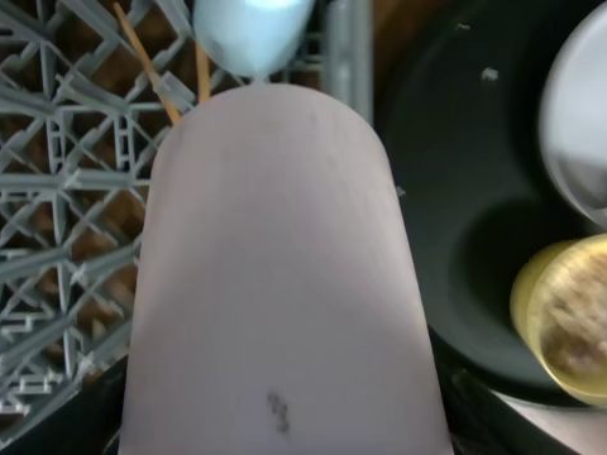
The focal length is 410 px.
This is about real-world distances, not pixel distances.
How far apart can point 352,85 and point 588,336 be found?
269 millimetres

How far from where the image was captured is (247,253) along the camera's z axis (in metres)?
0.07

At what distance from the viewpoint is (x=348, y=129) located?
92 mm

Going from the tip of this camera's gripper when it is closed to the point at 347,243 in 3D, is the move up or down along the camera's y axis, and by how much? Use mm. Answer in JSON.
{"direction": "up", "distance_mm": 31}

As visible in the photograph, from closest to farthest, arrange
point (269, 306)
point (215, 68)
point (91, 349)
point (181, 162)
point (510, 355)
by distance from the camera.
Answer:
point (269, 306)
point (181, 162)
point (215, 68)
point (91, 349)
point (510, 355)

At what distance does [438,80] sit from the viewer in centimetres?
31.7

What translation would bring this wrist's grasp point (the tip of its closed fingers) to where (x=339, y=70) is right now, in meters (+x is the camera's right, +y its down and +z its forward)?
(0.026, -0.129, 0.153)

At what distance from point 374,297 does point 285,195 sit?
24 millimetres

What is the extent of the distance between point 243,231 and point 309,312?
0.02 m

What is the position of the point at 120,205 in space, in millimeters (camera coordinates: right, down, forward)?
(-139, -17, 305)

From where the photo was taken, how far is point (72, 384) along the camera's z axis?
307 mm

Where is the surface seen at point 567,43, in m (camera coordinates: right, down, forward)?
(0.198, -0.139, 0.315)

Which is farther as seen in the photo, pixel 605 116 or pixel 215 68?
pixel 605 116

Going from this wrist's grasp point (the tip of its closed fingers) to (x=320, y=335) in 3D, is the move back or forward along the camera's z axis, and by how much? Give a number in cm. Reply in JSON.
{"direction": "back", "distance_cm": 3.4}

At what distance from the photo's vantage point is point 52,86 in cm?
29.0

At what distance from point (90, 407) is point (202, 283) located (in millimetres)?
36

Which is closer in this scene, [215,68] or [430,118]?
[215,68]

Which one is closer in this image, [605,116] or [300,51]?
[300,51]

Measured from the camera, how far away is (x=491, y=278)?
33.7cm

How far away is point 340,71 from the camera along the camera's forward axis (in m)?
0.25

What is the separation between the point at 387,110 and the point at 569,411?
28.9 centimetres

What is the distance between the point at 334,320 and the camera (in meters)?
0.06

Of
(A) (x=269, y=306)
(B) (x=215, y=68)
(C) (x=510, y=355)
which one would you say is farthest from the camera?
(C) (x=510, y=355)

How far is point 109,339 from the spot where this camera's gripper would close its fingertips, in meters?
0.26

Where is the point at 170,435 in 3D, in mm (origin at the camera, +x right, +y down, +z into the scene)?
(-18, 28, 55)

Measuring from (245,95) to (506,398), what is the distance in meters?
0.08

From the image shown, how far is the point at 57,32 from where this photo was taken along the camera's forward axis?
0.29 metres
